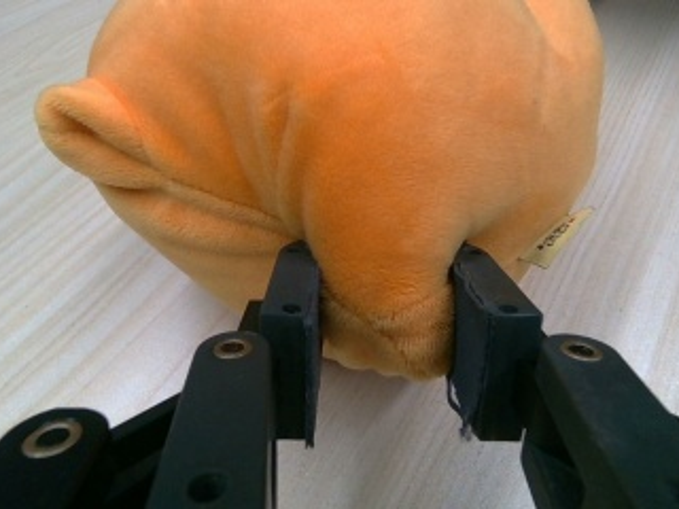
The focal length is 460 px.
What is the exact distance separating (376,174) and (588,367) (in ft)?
0.14

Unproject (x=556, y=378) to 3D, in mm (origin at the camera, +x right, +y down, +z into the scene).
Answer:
(30, 17, 63)

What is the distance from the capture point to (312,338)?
75mm

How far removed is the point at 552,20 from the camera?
90mm

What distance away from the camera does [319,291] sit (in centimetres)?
8.6

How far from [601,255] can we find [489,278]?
0.351 ft

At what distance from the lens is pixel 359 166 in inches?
3.09

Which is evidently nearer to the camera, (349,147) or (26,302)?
(349,147)

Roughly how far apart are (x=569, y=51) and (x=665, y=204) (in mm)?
123

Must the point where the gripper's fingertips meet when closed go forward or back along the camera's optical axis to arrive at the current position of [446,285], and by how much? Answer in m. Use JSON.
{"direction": "back", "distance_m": 0.026}

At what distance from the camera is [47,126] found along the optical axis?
0.09 meters

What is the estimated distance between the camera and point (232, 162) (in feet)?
0.30

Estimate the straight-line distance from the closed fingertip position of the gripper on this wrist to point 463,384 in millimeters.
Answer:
37

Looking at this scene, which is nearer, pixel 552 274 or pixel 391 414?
pixel 391 414

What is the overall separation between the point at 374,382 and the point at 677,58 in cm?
23.3

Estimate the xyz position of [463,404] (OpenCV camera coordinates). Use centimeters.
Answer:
(2.2, 2.7, 8.3)

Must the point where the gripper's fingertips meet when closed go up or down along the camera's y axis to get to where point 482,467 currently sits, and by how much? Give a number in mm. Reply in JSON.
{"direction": "down", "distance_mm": 51}

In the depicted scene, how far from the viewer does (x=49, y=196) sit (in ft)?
0.64

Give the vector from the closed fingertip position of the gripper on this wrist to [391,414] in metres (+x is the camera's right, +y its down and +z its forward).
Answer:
(0.006, 0.040, 0.022)

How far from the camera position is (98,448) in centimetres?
5.5

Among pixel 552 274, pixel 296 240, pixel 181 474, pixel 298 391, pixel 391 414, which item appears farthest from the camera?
pixel 552 274

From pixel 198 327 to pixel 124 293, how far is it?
33 mm

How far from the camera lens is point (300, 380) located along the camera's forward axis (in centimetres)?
7.5

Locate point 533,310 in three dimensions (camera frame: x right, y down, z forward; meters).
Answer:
(0.031, 0.009, 0.072)

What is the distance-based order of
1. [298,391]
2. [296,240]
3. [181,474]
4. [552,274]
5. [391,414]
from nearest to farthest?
[181,474]
[298,391]
[296,240]
[391,414]
[552,274]

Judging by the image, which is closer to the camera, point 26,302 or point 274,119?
point 274,119

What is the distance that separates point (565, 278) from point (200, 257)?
12.4 centimetres
